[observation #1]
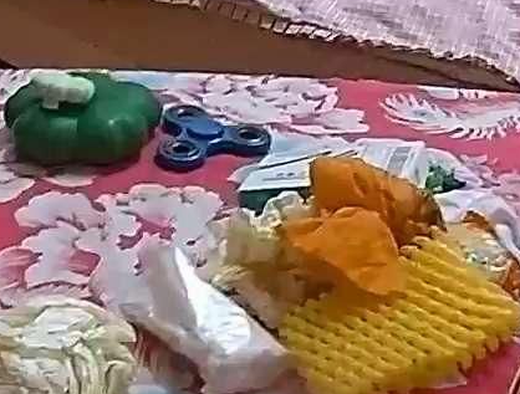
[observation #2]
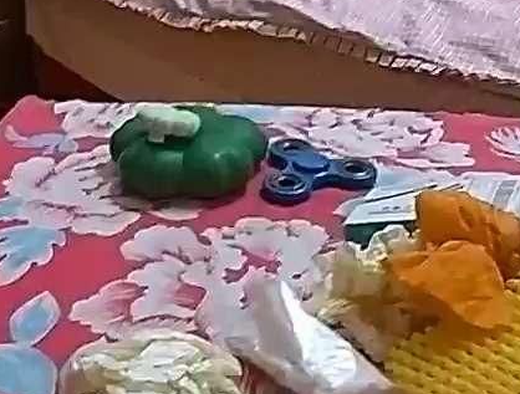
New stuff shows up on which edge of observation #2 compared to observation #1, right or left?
left
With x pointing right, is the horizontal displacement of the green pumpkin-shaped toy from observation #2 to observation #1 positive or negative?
negative
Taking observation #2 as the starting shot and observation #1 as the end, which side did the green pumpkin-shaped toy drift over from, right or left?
right
